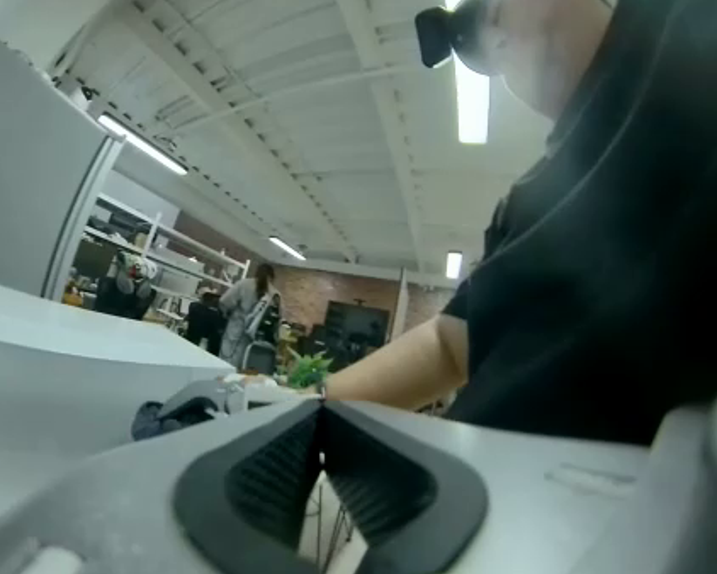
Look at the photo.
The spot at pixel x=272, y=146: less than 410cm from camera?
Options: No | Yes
Yes
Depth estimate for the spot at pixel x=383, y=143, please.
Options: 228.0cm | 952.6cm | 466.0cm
228.0cm
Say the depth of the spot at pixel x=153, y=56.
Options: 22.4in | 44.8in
44.8in
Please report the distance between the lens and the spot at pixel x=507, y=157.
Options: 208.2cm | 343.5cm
208.2cm
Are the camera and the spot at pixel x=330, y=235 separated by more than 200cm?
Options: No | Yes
Yes
